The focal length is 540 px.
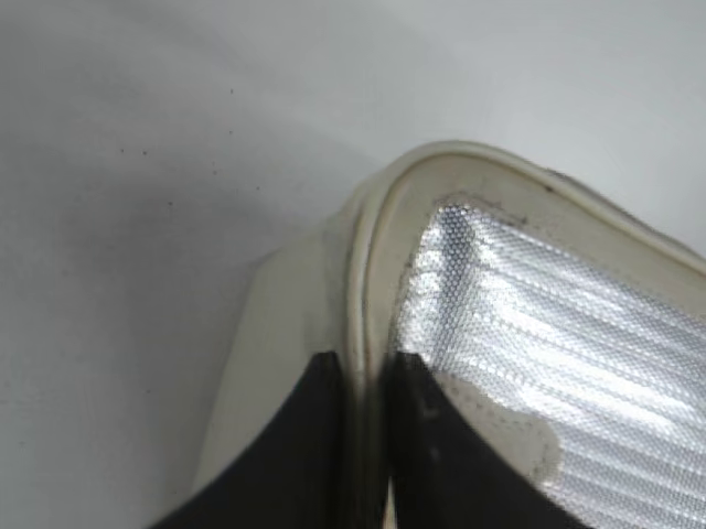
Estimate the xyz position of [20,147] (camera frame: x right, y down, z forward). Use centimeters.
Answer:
(-13.2, -3.9, 21.7)

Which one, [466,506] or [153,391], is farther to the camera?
[153,391]

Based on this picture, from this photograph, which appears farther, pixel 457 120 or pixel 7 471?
pixel 457 120

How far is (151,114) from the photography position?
23.5cm

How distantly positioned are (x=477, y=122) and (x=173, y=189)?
15.7 centimetres

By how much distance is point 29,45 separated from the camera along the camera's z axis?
8.75 inches

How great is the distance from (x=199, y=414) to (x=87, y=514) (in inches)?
2.09

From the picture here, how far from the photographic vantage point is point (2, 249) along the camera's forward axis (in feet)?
0.695

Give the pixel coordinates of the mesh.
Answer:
(553, 330)

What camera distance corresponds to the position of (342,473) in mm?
105

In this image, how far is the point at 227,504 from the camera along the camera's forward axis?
0.067 meters

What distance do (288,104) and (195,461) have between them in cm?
16.2

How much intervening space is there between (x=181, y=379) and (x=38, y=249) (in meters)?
0.076

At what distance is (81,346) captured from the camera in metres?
0.217

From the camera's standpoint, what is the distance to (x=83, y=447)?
0.213 m

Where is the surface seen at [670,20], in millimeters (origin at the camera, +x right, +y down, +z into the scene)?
(195, -140, 337)

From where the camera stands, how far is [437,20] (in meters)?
0.286

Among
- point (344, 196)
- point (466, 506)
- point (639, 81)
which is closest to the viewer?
point (466, 506)
